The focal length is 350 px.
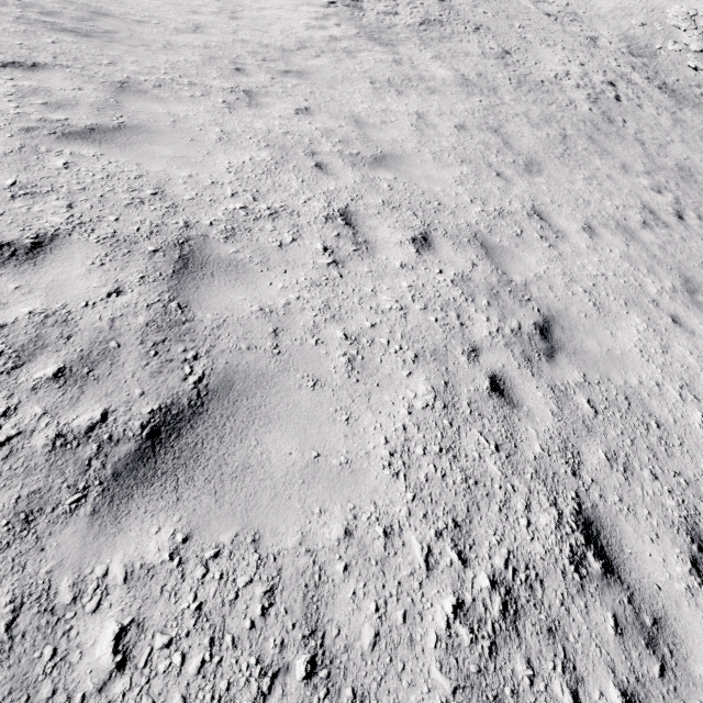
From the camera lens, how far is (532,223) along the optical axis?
6238mm

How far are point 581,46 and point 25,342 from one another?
28920 mm

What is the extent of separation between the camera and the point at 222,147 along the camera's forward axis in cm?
490

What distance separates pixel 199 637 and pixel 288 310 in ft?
7.65

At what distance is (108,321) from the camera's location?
2523 millimetres

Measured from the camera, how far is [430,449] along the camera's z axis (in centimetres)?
269

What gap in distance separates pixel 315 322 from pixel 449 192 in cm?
442

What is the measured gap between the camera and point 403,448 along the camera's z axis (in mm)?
2635

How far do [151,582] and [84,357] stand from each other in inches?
57.3

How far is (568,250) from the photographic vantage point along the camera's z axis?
19.4 feet

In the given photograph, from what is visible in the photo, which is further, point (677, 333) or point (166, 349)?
point (677, 333)

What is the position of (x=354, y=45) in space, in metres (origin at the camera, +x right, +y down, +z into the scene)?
(0.09, -9.61, 11.05)

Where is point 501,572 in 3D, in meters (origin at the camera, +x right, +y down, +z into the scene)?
(0.96, 1.42, 2.26)

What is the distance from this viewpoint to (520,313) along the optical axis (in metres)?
4.35

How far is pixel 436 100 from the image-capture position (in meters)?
9.59

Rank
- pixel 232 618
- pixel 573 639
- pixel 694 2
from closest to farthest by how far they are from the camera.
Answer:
pixel 232 618 < pixel 573 639 < pixel 694 2

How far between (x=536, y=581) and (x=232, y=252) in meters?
3.65

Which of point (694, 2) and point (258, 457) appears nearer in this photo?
point (258, 457)

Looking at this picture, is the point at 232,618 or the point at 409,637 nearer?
the point at 232,618

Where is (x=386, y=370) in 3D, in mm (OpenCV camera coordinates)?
(304, 169, 3084)

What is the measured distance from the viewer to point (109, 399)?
2.17m

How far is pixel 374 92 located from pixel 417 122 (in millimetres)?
1621

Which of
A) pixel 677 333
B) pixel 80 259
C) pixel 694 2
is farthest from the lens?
pixel 694 2
